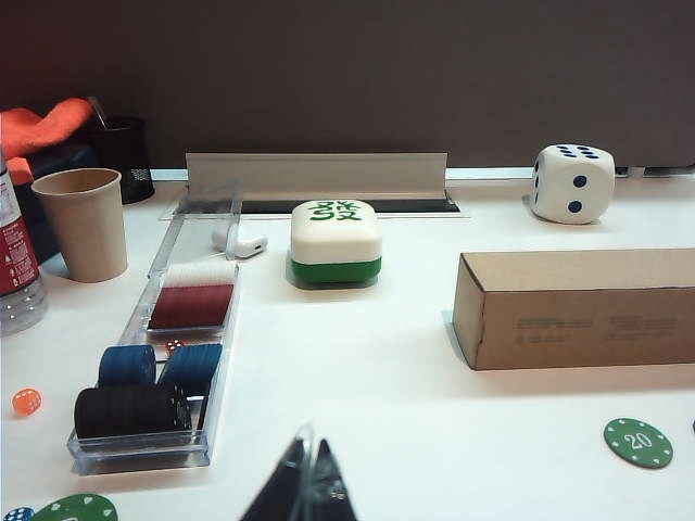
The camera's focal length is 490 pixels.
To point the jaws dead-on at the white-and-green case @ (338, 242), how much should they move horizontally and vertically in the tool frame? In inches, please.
Left: 0.4 inches and down: 4.8 inches.
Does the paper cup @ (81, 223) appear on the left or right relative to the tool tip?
Left.
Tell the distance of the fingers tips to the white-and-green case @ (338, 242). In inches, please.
Approx. 13.9 inches.
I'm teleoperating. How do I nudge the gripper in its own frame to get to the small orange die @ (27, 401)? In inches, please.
Left: 8.1 inches, down: 6.1 inches and forward: 6.7 inches.
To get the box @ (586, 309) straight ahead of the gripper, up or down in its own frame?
Down.
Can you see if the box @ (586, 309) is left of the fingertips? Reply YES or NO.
NO.
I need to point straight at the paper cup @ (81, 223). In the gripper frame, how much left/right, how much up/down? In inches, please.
Left: 9.6 inches and down: 4.2 inches.
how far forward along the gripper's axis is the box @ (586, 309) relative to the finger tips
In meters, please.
Approx. 0.226 meters.
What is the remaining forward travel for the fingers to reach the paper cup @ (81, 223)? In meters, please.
Approx. 0.342 meters.
